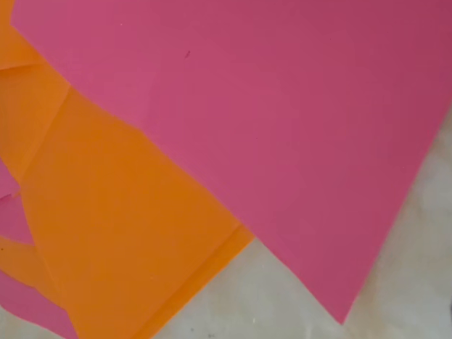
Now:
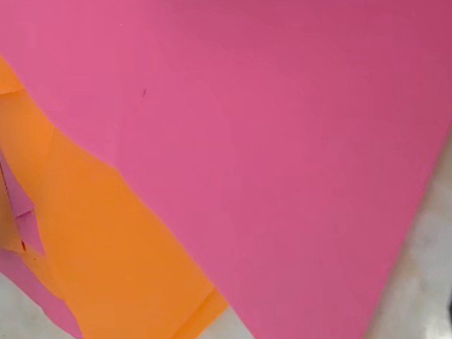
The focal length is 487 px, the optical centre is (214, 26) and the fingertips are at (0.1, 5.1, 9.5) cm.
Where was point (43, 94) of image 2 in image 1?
[65, 61]
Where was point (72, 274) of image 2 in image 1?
[61, 253]
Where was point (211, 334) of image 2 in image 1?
[211, 290]
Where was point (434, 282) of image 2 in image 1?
[428, 211]
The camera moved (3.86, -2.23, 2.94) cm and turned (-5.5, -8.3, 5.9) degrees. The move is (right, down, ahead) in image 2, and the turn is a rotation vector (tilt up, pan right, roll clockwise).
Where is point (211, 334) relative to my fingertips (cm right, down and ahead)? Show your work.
Match in image 1: (211, 290)
Lens distortion: small
Without the rotation = (211, 290) rotated by (5.5, 8.3, -5.9) degrees = (305, 231)
Parallax in y = 231 - 334 = -103 px
Pixels from centre = 231 - 26 = 205 px
Depth = (focal length · move down - pixels from centre · move ahead) / parallax = (487 · (-2.23) - 205 · 2.94) / (-103) = (-1086.01 - 602.7) / (-103) = -1688.71 / (-103) = 16.4 cm
Right of the camera ≈ -0.1 cm
Down from the camera ≈ 9.7 cm
Offset = (right, down, depth) - fingertips = (-0.1, 9.7, 16.4) - (0.1, 5.1, 9.5) = (-0.2, 4.6, 6.9) cm
Is that point where the fingertips would close? no
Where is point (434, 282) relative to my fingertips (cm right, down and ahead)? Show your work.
Match in image 1: (428, 211)
Lens distortion: small
Without the rotation = (428, 211) rotated by (5.5, 8.3, -5.9) degrees = (527, 144)
Parallax in y = 144 - 282 = -138 px
Pixels from centre = 144 - 26 = 118 px
Depth = (focal length · move down - pixels from centre · move ahead) / parallax = (487 · (-2.23) - 118 · 2.94) / (-138) = (-1086.01 - 346.92) / (-138) = -1432.93 / (-138) = 10.4 cm
Right of the camera ≈ 4.7 cm
Down from the camera ≈ 5.1 cm
Offset = (right, down, depth) - fingertips = (4.7, 5.1, 10.4) - (0.1, 5.1, 9.5) = (4.6, 0.0, 0.9) cm
Is that point where the fingertips would close? maybe
